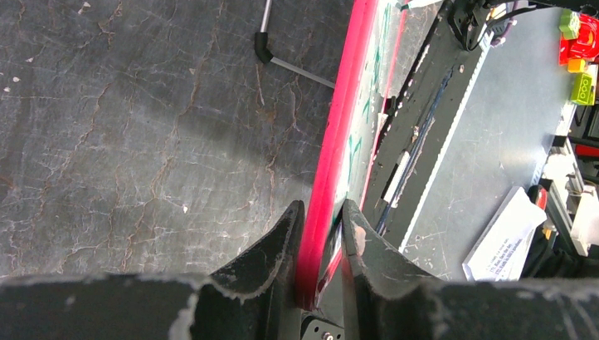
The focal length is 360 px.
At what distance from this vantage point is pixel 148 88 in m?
0.261

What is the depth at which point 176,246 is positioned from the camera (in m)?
0.291

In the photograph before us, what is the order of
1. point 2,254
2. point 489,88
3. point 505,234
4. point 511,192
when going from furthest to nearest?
point 511,192, point 505,234, point 489,88, point 2,254

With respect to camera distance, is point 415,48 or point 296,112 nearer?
point 296,112

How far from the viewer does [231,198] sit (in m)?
0.313

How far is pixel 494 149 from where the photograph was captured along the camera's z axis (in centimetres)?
60.1

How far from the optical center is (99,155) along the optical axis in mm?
250

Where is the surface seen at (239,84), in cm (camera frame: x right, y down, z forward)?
(-4.9, -7.1, 30.1)

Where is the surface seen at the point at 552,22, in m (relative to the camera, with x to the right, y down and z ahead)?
(0.516, -0.300, 0.685)

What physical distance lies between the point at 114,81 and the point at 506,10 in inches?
22.59

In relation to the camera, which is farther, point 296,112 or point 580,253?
point 580,253

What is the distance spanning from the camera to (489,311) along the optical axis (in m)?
0.031

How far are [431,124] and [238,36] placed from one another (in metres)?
0.293

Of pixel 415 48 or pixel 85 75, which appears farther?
pixel 415 48

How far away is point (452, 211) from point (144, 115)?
1.497ft

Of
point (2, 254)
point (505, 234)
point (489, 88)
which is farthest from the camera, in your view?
point (505, 234)

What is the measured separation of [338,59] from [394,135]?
12.6 cm

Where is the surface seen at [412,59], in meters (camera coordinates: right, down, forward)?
(0.141, -0.137, 0.433)

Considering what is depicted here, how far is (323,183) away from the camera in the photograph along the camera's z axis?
0.096 metres

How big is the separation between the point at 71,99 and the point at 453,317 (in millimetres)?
264

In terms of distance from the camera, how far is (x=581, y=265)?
2.706ft

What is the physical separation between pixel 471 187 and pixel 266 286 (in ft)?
1.892

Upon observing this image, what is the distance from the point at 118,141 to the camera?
0.255 metres
